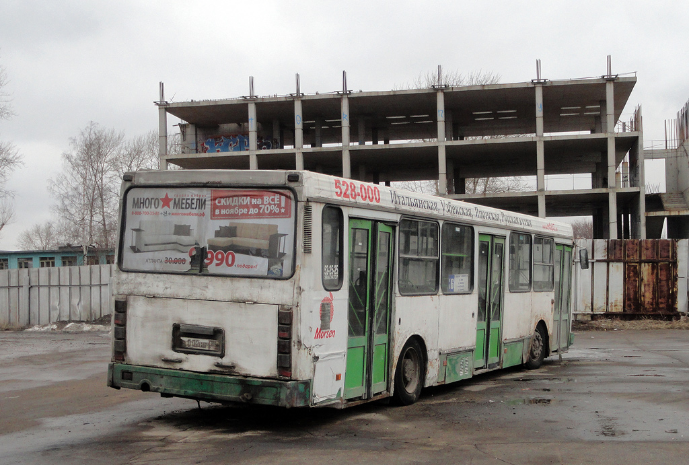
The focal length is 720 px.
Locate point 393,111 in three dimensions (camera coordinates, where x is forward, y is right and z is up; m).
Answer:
(48.38, 3.30, 8.19)

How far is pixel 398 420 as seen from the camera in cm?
845

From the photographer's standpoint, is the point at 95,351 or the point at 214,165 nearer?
the point at 95,351

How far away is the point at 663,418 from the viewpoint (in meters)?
8.42

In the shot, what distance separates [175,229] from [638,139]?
42.2 metres

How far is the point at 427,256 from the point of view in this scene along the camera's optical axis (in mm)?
9789

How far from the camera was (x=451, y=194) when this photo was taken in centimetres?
4847

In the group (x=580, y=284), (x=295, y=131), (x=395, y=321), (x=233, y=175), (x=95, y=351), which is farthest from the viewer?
(x=295, y=131)

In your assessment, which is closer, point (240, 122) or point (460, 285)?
point (460, 285)

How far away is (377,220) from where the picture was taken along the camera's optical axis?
8625 mm

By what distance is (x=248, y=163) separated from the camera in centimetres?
4878

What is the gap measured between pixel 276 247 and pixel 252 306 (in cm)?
65

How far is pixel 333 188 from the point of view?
782 centimetres

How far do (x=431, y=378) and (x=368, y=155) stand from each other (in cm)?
3826

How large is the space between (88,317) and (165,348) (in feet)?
65.1

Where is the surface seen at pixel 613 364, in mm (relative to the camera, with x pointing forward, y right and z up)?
(14047, 5288, -2588)

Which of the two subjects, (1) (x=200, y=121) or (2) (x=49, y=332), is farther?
(1) (x=200, y=121)

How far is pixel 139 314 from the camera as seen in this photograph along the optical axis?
7.85m

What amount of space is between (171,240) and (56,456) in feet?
8.05

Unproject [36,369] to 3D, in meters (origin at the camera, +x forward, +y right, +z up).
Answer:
(14.10, -6.06, -2.69)

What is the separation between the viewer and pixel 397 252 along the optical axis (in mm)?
9062

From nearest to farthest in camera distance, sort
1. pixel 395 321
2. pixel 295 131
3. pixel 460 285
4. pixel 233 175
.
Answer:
pixel 233 175, pixel 395 321, pixel 460 285, pixel 295 131

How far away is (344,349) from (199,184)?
241 cm
